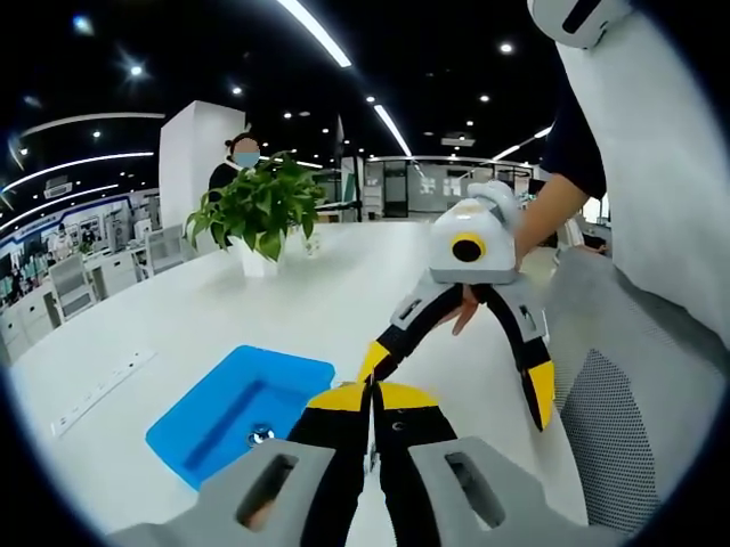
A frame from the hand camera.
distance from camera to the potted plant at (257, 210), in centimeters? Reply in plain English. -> The range from the camera to the potted plant at (257, 210) is 52.1 centimeters.
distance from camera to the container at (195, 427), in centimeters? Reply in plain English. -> The range from the camera to the container at (195, 427) is 14.8 centimeters.
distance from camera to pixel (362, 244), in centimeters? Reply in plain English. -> The range from the camera to pixel (362, 244) is 100.1 centimeters.
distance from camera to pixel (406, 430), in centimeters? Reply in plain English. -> The range from the camera to pixel (406, 430) is 6.5 centimeters.
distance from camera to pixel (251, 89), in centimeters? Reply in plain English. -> The range from the camera to pixel (251, 89) is 239.3 centimeters.
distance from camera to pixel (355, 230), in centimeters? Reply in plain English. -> The range from the camera to pixel (355, 230) is 139.4 centimeters.
